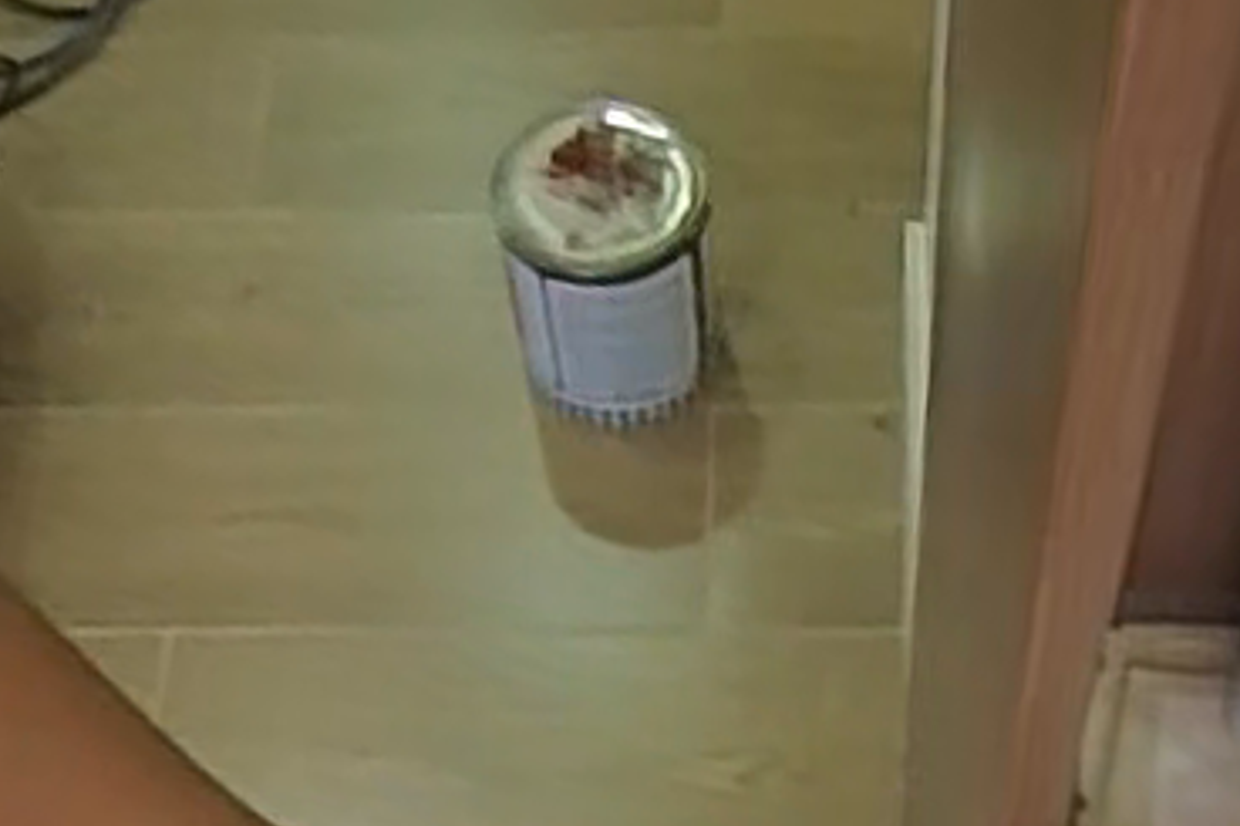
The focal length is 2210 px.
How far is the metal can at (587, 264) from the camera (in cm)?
169.4
